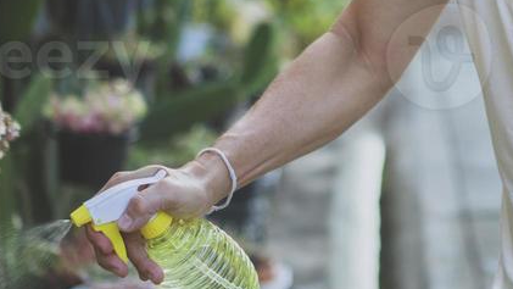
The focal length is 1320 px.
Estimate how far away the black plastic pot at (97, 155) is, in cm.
366.2
